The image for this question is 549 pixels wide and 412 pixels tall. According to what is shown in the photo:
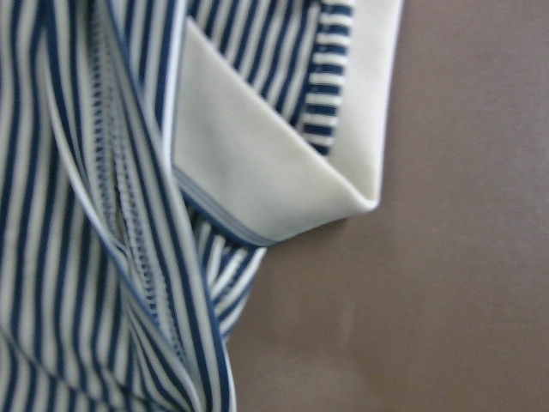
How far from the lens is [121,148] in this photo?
0.123 metres

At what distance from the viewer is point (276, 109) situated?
0.434ft

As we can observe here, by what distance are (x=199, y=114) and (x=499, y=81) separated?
118 millimetres

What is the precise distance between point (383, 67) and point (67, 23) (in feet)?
0.336

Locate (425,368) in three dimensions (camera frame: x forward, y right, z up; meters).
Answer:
(0.159, 0.060, -0.066)

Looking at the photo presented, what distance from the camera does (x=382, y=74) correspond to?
0.138 m

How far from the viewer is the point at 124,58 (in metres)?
0.120

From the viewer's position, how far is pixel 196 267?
0.126 m

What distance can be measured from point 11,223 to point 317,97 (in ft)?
0.345

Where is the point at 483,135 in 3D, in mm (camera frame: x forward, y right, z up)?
(156, 82, 27)

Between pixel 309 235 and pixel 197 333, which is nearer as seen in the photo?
pixel 197 333

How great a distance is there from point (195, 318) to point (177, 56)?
83 mm

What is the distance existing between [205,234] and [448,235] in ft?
0.311

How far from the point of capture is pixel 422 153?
0.499 feet

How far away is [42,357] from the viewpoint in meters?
0.126

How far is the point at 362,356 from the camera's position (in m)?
0.154

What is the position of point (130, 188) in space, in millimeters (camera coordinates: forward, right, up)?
(124, -45, 5)

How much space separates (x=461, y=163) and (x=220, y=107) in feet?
0.315

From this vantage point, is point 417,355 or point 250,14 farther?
point 417,355

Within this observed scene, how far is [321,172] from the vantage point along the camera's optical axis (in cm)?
12.7
